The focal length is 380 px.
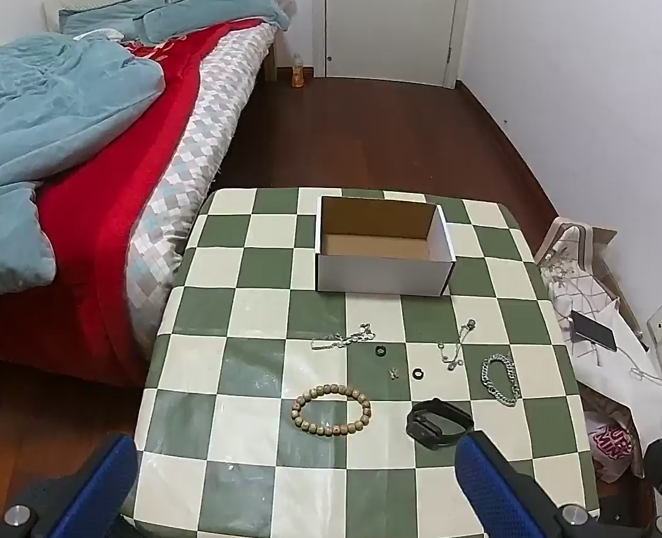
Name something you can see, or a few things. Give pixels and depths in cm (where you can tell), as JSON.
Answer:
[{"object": "wooden bead bracelet", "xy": [331, 410]}, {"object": "silver chain bracelet", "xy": [502, 380]}, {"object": "green-and-white checked table", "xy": [229, 495], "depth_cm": 33.4}, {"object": "bed", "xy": [42, 160], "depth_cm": 56.3}, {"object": "tiny earring", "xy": [393, 373], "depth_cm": 44.7}, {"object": "black wristband", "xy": [437, 423], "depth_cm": 40.5}]

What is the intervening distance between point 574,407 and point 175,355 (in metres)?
0.54

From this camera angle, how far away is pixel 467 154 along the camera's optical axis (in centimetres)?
173.9

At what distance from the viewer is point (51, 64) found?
2.819 ft

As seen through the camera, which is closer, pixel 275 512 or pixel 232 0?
pixel 275 512

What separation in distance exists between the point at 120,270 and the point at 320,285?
0.31 m

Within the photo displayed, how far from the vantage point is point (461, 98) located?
2.29m

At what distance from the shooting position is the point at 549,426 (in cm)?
40.2

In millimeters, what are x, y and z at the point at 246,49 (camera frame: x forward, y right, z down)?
(1326, -309, -893)

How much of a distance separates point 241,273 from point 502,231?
0.46m

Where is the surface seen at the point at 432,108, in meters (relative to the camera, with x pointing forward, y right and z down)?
(2.109, 0.619, -0.980)

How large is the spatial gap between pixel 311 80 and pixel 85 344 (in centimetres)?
222.7

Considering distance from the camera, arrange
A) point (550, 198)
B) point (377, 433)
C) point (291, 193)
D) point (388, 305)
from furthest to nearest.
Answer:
1. point (550, 198)
2. point (291, 193)
3. point (388, 305)
4. point (377, 433)

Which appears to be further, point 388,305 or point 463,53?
point 463,53

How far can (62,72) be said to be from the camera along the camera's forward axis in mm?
760

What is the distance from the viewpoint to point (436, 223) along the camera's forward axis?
22.15 inches

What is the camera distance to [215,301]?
0.51 m

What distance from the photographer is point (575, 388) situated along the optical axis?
0.44m
